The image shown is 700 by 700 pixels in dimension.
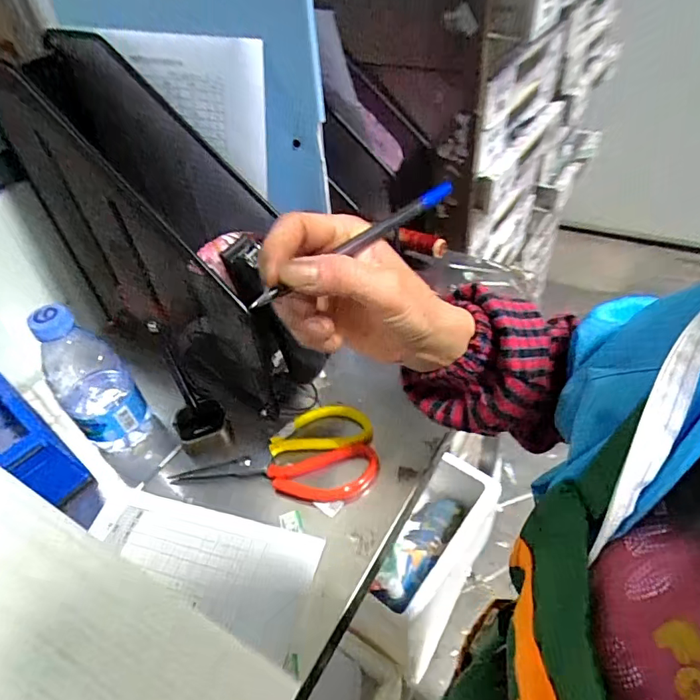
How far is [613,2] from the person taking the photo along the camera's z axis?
1103 mm

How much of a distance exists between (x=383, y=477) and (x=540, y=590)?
19.0 centimetres

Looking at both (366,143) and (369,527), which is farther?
(366,143)

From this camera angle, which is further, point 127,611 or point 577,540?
point 127,611

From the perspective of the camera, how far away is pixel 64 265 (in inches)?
22.35

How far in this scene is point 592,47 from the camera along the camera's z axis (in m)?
1.03

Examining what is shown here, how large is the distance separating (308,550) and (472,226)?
52.5 centimetres

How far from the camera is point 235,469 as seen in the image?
1.529ft

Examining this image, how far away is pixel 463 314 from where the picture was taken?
1.077ft

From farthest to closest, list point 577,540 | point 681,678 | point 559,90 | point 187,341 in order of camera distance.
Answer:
point 559,90
point 187,341
point 577,540
point 681,678

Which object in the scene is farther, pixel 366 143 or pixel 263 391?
pixel 366 143

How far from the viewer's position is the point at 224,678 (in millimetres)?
285

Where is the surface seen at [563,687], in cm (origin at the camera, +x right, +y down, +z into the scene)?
(10.3, 16.3, 23.7)

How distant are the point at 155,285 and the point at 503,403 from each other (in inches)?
13.66

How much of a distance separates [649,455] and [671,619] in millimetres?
68

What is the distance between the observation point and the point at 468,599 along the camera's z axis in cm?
135.9

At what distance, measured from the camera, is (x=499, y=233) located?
2.752 ft

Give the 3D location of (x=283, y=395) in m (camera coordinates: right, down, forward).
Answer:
(-0.070, 0.048, 0.516)

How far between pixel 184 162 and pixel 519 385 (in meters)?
0.38

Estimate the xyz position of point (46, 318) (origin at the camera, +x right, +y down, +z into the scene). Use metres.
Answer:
(-0.251, -0.026, 0.405)

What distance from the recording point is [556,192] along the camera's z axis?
40.94 inches

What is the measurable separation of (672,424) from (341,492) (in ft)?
0.92

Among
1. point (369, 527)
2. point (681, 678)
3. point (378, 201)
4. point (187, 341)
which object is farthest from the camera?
point (378, 201)
